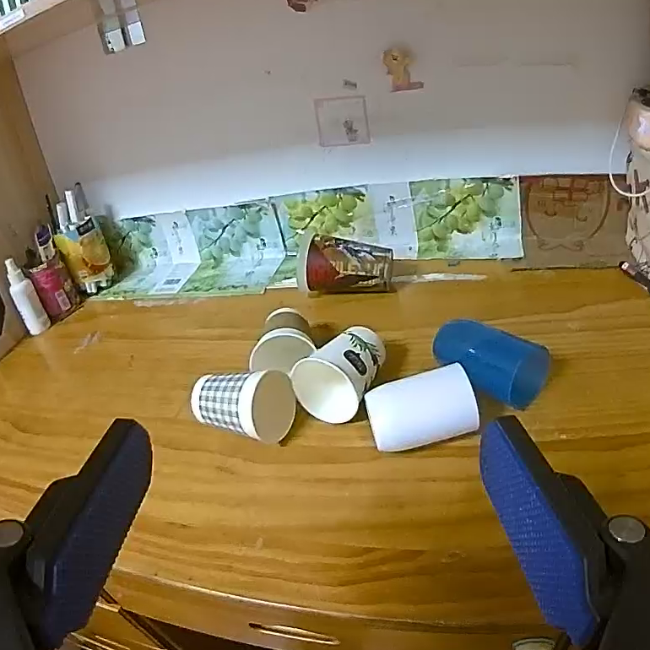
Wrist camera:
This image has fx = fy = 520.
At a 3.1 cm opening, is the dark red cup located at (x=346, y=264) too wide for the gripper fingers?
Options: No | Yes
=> Yes
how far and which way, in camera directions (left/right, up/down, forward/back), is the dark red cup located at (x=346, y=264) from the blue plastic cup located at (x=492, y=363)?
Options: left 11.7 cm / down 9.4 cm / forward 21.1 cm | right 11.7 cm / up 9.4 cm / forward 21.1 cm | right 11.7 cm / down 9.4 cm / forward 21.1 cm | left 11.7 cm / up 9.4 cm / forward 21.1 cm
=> left 11.7 cm / up 9.4 cm / forward 21.1 cm
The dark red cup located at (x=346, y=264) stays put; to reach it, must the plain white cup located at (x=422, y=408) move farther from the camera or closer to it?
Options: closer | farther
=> farther
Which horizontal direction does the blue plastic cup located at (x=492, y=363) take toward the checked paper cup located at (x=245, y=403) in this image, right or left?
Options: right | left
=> left
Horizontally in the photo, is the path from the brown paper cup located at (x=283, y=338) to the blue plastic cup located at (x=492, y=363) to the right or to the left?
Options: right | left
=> right
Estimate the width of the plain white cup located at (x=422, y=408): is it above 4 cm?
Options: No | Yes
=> Yes
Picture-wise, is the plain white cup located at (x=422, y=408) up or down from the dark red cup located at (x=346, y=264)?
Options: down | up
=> down
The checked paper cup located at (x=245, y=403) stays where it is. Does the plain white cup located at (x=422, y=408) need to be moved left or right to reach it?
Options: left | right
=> left
